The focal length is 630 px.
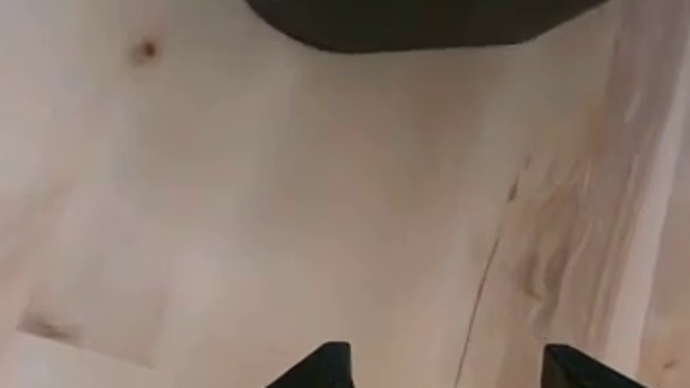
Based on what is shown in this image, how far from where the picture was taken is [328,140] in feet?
0.752

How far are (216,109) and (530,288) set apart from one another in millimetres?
135

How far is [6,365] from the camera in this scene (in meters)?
0.188

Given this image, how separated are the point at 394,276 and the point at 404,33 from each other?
0.085 meters

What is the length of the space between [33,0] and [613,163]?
0.732 ft

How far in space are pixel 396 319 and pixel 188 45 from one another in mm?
118

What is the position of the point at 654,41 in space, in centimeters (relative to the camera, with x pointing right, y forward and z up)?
(14.1, 28.2, 6.9)

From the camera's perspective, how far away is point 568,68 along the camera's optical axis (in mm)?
265

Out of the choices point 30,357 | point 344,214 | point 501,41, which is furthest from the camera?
point 501,41

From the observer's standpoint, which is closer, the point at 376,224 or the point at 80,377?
the point at 80,377

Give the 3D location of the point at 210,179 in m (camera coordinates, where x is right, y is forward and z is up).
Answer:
(-0.044, 0.215, 0.004)

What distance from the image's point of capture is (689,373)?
0.255 meters

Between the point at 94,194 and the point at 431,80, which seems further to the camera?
the point at 431,80

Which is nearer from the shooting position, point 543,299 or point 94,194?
point 94,194

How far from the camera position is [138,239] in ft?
0.673

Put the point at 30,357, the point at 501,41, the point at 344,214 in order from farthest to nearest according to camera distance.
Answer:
the point at 501,41
the point at 344,214
the point at 30,357

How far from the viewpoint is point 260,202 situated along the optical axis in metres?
0.218

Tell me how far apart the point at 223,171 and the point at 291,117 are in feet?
0.102

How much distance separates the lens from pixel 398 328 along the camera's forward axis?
8.77 inches

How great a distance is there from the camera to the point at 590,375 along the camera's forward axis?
0.084 meters

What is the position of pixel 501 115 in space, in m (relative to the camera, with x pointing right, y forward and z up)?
(0.063, 0.252, 0.031)

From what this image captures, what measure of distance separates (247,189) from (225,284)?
33 millimetres

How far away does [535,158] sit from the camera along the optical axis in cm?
25.3
